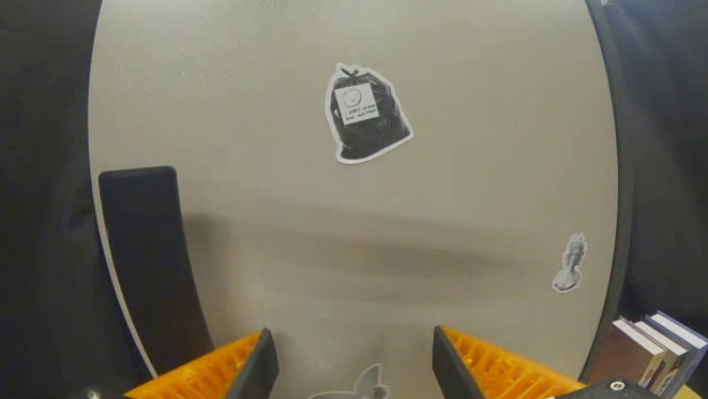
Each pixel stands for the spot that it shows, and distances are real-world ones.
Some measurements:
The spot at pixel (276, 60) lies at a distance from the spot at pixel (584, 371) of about 35.7 cm.
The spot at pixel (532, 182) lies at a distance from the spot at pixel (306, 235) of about 13.0 cm.
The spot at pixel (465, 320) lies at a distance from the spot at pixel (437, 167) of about 10.1 cm.
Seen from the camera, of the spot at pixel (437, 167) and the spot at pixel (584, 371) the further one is the spot at pixel (584, 371).
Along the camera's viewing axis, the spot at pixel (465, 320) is 18.0 cm out.
